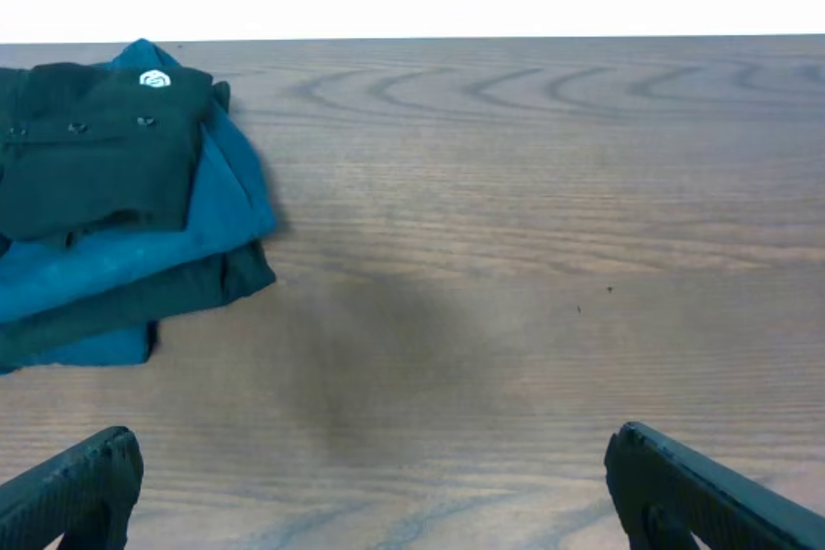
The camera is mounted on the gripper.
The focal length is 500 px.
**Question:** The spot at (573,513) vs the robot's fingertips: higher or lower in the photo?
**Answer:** Lower.

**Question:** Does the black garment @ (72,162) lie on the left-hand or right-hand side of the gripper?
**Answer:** Left.

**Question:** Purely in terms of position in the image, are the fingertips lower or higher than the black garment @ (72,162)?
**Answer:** Lower.

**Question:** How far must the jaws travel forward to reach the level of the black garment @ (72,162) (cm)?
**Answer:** 26.1 cm.

